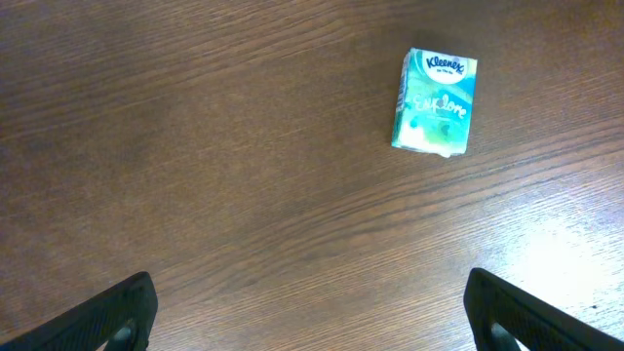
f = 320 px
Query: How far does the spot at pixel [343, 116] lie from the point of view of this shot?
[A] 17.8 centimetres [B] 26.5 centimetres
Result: [B]
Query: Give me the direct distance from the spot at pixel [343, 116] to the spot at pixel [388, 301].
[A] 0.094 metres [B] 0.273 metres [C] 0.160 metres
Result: [C]
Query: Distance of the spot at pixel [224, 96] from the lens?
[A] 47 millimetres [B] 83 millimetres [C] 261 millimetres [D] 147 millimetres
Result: [C]
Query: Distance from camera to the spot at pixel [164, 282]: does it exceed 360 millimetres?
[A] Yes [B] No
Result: [B]
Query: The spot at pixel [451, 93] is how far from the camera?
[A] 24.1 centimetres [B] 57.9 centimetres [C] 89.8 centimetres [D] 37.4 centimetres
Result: [A]
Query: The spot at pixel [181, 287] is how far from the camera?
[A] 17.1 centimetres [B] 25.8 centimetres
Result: [B]
